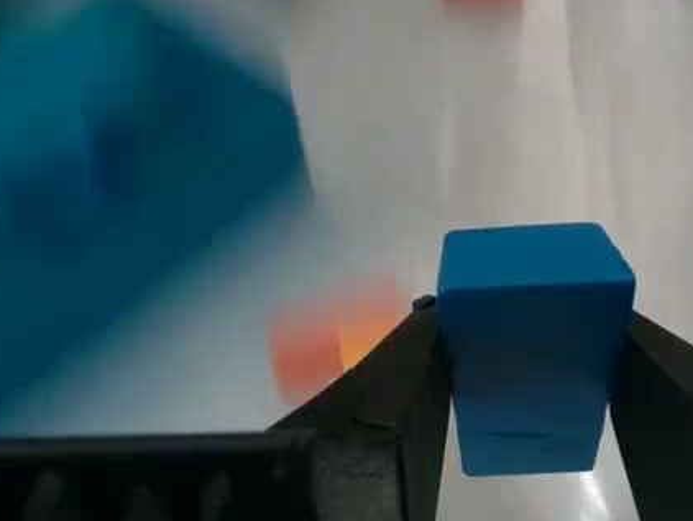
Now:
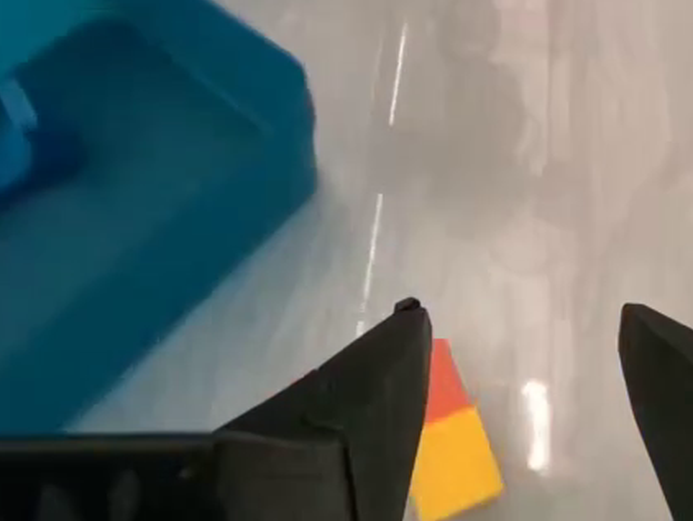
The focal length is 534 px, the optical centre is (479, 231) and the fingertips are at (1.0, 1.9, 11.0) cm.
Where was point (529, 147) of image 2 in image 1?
[494, 150]
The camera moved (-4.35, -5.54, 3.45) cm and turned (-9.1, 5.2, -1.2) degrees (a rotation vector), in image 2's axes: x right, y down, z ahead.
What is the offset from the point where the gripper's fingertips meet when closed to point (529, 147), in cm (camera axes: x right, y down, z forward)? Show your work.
Same point in image 1: (494, 150)
Lens distortion: small
Without the rotation = (494, 150) rotated by (9.1, -5.2, 1.2) degrees = (448, 60)
Shift in y = 60 - 147 = -87 px
Pixels from centre = 60 - 231 = -171 px
Depth = (focal length * move down - pixels from centre * move ahead) / shift = (534 * (-5.54) - (-171) * 3.45) / (-87) = (-2958.36 - (-589.95)) / (-87) = -2368.41 / (-87) = 27.2 cm
Right of the camera = (x - centre x) * depth / focal length = (529 - 479) * 27.2 / 534 = 2.5 cm
Down from the camera = (y - centre y) * depth / focal length = (147 - 231) * 27.2 / 534 = -4.3 cm
Offset = (right, down, depth) - fingertips = (2.5, -4.3, 27.2) - (1.0, 1.9, 11.0) = (1.5, -6.2, 16.2) cm
If I closed now, would that point be between the fingertips? no
